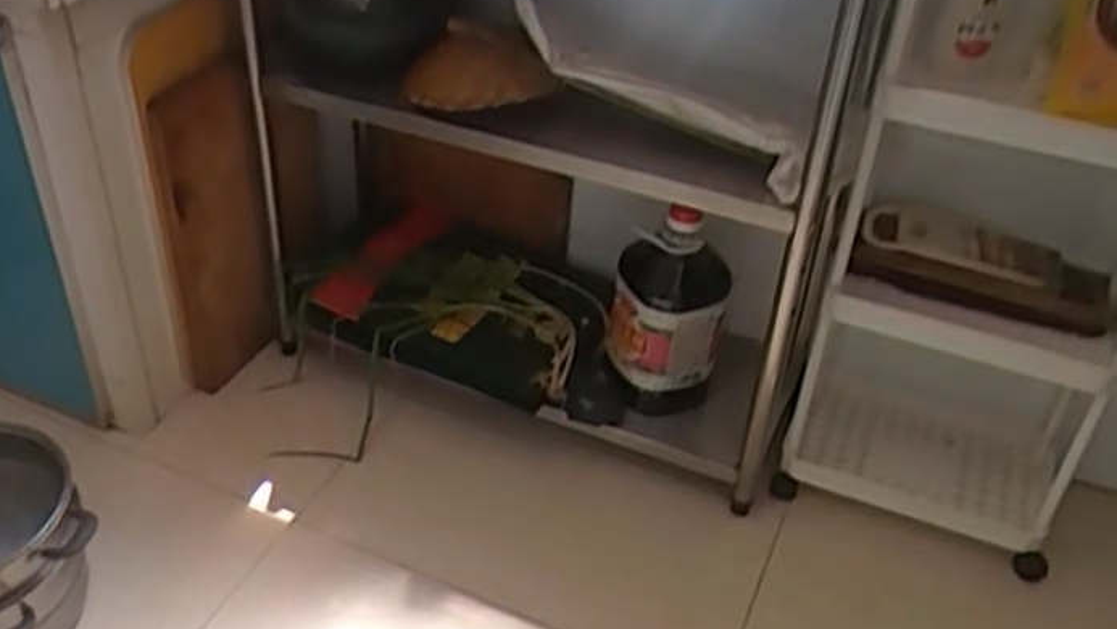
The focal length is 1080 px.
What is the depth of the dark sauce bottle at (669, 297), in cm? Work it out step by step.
Opposite edges: (685, 205), (649, 413)
Real size ≈ 28.2 cm
Size in pixels = √((685 − 649)² + (413 − 205)²) = 211 px
Distance = focal length × real size ÷ size in pixels = 1080 × 28.2 ÷ 211 = 144.3 cm
